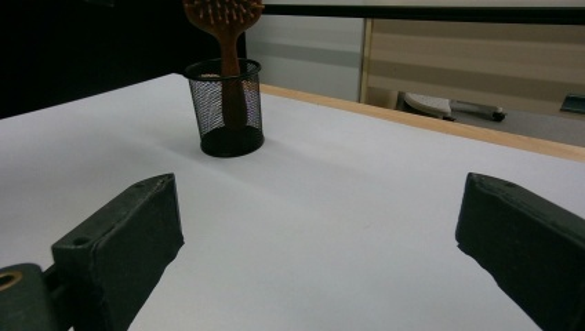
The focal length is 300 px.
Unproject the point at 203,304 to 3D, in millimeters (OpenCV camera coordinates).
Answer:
(-59, 92, 198)

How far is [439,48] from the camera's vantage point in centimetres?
127.0

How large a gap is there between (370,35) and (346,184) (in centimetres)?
131.5

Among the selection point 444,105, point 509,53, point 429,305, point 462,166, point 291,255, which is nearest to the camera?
point 429,305

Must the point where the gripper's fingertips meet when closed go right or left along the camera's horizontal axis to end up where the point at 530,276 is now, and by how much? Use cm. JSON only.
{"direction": "right", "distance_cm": 4.8}

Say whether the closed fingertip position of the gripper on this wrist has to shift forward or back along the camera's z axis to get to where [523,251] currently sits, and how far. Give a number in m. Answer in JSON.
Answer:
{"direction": "back", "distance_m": 0.040}

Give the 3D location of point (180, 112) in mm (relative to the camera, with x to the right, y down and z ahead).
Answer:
(-186, -88, 498)

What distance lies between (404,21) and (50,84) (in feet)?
4.376

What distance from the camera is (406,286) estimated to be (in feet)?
0.671

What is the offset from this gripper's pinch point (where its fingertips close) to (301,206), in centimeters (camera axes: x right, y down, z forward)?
(0.0, 3.2, 16.9)

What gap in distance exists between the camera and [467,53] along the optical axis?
1219 mm

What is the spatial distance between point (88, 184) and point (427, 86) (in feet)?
4.610

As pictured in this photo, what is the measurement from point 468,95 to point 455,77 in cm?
9.6

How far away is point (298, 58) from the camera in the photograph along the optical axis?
5.502ft

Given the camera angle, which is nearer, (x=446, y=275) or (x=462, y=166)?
(x=446, y=275)

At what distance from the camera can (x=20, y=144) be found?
1.353 feet

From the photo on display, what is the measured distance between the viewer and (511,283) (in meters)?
0.077

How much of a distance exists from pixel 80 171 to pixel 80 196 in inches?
2.22

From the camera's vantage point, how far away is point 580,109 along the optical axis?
3.599ft

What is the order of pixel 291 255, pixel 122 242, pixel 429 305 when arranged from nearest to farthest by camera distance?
pixel 122 242 → pixel 429 305 → pixel 291 255

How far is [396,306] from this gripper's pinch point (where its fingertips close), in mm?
131

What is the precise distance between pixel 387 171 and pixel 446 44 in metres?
1.185

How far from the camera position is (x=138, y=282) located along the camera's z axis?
0.231 feet

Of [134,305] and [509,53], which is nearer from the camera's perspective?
[134,305]

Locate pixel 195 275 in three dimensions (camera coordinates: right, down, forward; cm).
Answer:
(-7.1, 8.0, 21.8)

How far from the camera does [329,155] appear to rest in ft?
1.188
